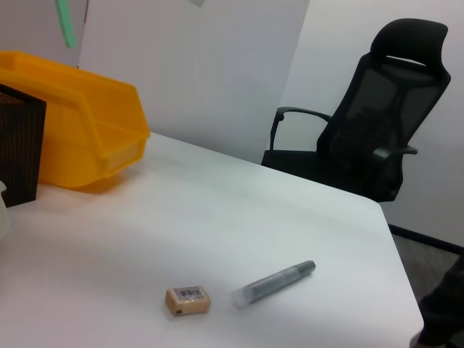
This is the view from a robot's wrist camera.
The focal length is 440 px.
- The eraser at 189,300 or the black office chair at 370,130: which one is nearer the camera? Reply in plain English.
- The eraser is the nearer one.
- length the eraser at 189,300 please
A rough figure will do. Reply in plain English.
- Estimated 35mm.
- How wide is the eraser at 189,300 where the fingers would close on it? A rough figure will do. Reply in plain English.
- The eraser at 189,300: about 21mm.
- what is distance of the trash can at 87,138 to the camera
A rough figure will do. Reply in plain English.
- Estimated at 490mm.
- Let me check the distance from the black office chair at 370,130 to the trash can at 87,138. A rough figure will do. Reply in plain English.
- Close to 1910mm.
